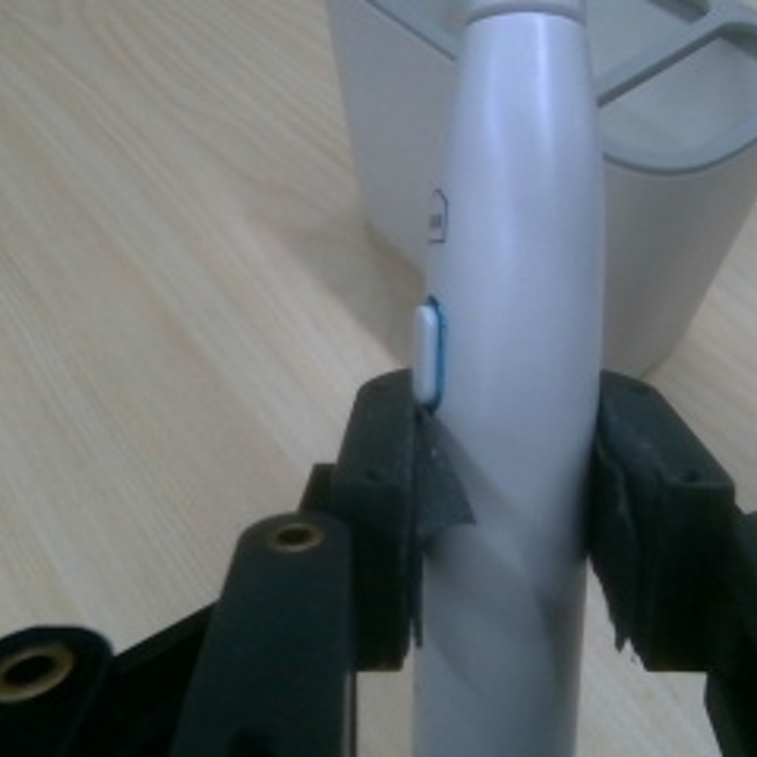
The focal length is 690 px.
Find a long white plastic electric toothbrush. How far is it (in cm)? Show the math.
Pixel: (509, 313)
Opposite edges: (417, 378), (597, 378)
Span in pixels = 597 - 417 = 180 px
Real span: about 2.3 cm
Depth = focal length * real span / span in pixels = 690 * 2.3 / 180 = 8.8 cm
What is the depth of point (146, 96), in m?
0.347
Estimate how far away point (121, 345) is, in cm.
26.8
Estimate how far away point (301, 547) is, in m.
0.067
